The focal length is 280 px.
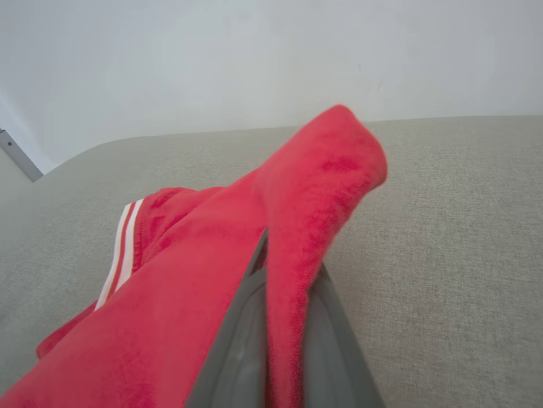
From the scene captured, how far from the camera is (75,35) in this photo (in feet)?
2.06

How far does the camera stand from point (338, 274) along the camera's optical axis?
0.17 m

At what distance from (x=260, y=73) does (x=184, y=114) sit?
233 mm

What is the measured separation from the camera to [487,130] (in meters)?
0.25

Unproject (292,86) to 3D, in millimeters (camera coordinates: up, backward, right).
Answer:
(213, -504, 39)

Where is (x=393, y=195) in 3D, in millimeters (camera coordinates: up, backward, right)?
(7, -207, 93)

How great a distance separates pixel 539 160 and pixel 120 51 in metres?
0.73

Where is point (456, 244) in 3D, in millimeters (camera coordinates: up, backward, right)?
(-25, -162, 114)

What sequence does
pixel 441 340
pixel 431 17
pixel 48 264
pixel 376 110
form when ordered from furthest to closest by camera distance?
1. pixel 376 110
2. pixel 431 17
3. pixel 48 264
4. pixel 441 340

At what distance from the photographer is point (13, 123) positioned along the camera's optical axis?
2.917 ft

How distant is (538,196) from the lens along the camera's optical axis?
0.564 feet

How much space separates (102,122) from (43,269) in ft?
2.25

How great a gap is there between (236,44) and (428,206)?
45.1cm

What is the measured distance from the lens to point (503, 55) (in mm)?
342

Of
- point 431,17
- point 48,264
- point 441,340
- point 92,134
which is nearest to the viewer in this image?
point 441,340

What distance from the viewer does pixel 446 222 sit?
17.6cm

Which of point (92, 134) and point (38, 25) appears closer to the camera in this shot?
point (38, 25)

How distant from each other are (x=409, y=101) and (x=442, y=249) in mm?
357

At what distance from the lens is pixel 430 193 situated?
0.652 feet

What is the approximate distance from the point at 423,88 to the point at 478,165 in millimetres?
261

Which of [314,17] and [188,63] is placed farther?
[188,63]

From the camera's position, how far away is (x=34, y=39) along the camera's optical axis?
0.69 metres

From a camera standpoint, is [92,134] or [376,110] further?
[92,134]
